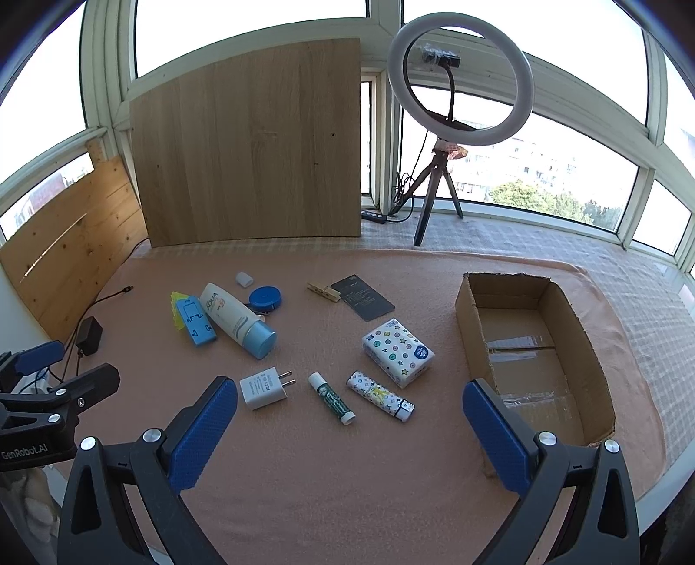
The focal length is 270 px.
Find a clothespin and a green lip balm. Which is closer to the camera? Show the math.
Clothespin: at (324, 292), depth ≈ 40.7 cm
Green lip balm: at (332, 398), depth ≈ 27.9 cm
Depths: 27.9 < 40.7
Answer: green lip balm
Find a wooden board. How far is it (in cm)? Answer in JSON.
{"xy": [252, 161], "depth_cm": 45.2}
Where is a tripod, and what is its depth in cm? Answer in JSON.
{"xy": [435, 170], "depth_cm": 46.2}
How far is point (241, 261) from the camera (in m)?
0.491
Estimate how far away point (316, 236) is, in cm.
54.0
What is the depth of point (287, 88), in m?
0.368
